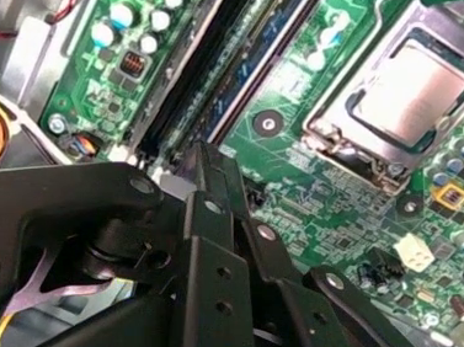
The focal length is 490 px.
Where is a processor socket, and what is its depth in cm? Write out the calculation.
Location: (426, 67)
Edge pixels: (357, 175), (462, 2)
Apparent span = sqrt((462 - 357)**2 + (175 - 2)**2) = 202 px
Actual span ~ 7.2 cm
Depth = focal length * actual span / apparent span = 490 * 7.2 / 202 = 17.5 cm
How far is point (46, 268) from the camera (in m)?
0.105
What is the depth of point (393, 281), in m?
0.228
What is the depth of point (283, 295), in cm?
10.0
